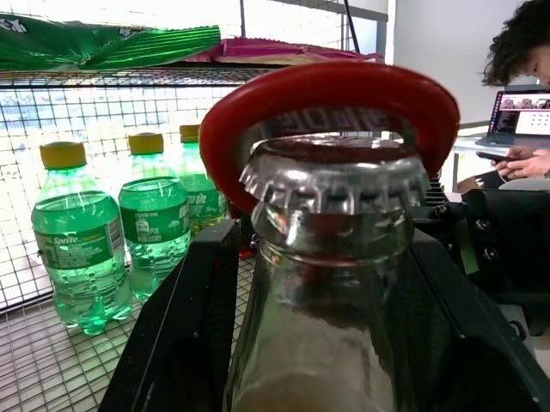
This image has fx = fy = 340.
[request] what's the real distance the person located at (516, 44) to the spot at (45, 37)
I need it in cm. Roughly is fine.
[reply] ~108 centimeters
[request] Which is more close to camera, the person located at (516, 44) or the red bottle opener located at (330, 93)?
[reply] the red bottle opener
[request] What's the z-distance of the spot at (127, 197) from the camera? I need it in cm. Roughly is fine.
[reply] ~29 centimeters
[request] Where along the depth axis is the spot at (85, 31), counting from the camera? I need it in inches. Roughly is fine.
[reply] ~7 inches
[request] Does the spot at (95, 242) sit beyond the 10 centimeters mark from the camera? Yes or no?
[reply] yes
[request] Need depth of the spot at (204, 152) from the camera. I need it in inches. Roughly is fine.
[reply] ~3 inches
